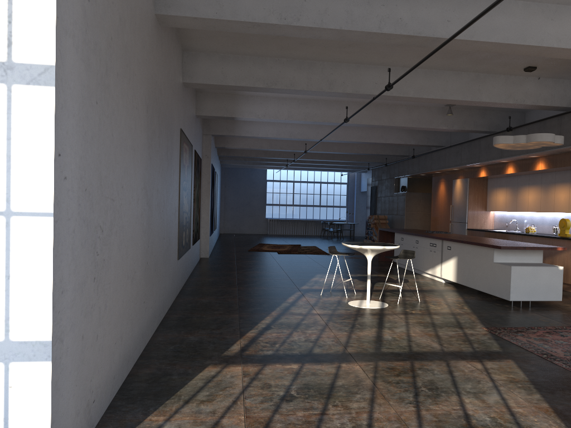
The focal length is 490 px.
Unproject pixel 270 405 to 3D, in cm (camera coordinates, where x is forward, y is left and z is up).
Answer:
(366, 26, -134)

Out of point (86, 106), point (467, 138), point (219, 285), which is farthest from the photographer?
point (467, 138)

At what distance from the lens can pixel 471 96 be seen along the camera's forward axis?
8.76 metres

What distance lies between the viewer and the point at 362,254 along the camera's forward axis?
639 inches

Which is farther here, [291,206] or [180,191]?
[291,206]

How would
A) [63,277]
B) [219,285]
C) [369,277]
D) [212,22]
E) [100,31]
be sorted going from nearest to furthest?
1. [63,277]
2. [100,31]
3. [212,22]
4. [369,277]
5. [219,285]

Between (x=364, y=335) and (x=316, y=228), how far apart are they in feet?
71.0

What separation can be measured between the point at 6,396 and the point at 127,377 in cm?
186

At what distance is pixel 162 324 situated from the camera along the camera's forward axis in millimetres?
6045

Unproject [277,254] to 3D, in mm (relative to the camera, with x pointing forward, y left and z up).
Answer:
(15398, 907, -941)

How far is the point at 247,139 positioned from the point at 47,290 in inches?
582

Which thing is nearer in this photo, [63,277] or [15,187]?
[15,187]

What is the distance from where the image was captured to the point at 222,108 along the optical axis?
11.0 m

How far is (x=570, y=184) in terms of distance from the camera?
34.0ft

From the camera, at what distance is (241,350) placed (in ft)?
16.6

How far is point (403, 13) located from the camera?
557 cm

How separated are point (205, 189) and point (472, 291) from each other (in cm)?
789

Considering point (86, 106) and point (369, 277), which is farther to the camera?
point (369, 277)

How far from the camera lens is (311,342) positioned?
214 inches

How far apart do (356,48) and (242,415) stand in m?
5.94

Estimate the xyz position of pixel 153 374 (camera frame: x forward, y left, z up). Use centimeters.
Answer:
(426, 132, -129)

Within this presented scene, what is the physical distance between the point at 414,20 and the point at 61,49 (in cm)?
423

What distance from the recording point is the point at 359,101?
1138 centimetres
